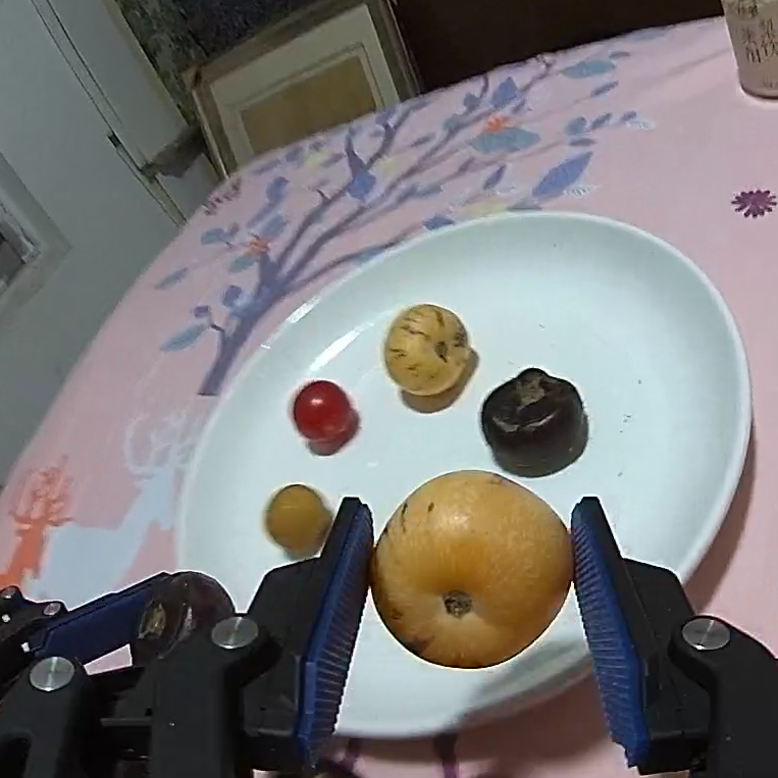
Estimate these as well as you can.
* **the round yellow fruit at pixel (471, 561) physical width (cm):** 3.7
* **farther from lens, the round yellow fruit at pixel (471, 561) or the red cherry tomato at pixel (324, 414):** red cherry tomato
